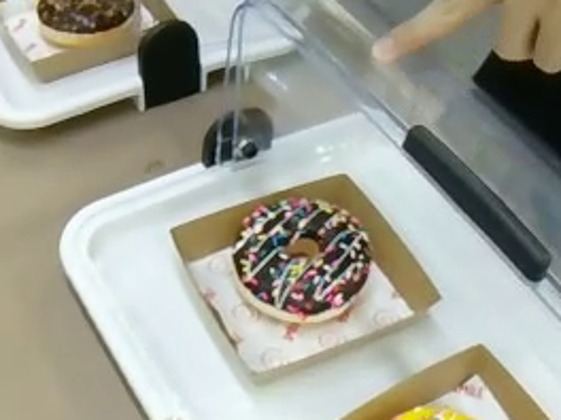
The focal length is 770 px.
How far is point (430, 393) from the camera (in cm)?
47.7
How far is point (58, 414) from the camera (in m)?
0.465
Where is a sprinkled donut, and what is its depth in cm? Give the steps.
Pixel: (302, 251)
Edge pixels: (232, 259), (370, 259)
Size in pixels = 370 − 232 = 138 px
Physical size ≈ 9.1 cm
Distance = focal length × physical size / size in pixels = 770 × 9.1 / 138 = 50.8 cm
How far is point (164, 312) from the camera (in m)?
0.509
